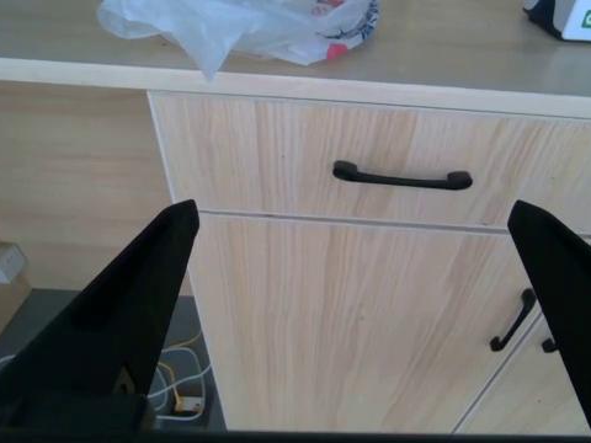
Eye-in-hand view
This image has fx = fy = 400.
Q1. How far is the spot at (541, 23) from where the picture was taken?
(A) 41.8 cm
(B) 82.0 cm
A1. A

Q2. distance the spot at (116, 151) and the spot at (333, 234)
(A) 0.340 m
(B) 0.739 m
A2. B

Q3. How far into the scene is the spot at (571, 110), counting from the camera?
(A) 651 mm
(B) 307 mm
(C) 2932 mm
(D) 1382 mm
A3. B

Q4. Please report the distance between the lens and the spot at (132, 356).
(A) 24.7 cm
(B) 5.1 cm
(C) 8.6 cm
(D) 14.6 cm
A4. C

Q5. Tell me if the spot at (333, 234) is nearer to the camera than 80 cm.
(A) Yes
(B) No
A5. A

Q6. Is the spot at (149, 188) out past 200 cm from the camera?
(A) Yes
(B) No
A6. B

